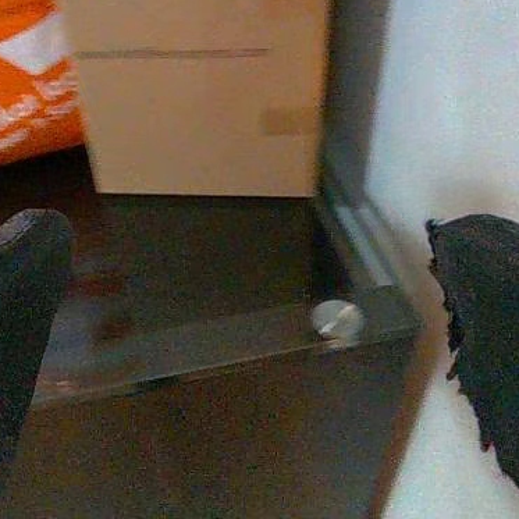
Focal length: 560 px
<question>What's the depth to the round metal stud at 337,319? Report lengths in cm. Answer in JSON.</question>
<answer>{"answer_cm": 35.4}</answer>
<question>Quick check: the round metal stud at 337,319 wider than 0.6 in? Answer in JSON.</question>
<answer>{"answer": true}</answer>
